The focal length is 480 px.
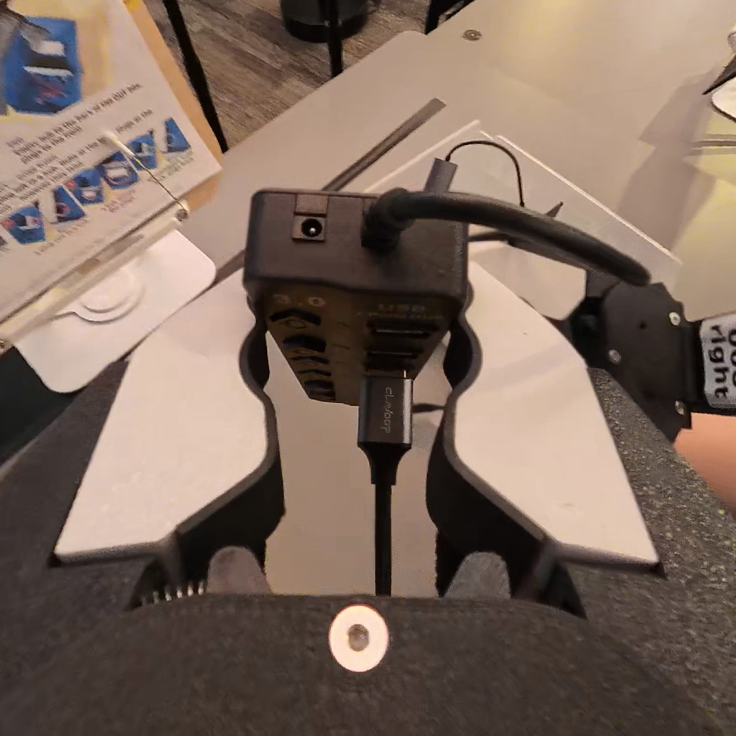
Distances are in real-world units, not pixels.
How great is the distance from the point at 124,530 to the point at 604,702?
0.057m

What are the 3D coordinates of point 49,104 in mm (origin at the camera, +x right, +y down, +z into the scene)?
(-253, -212, 350)

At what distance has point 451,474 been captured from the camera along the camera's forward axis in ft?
0.245

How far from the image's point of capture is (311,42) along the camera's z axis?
1.829m

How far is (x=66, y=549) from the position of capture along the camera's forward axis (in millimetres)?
64

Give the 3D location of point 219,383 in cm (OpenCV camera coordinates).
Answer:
(-2.7, 0.2, 8.7)

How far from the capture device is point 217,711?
1.93 inches

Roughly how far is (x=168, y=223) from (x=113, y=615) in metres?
0.451

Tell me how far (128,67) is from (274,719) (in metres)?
0.476

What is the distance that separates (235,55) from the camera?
71.16 inches

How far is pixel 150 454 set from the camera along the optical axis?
7.5cm

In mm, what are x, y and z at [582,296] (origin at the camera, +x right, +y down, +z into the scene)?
(94, -34, 210)

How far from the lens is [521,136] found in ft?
2.194

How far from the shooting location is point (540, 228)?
84 mm

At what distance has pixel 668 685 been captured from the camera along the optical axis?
0.052 meters
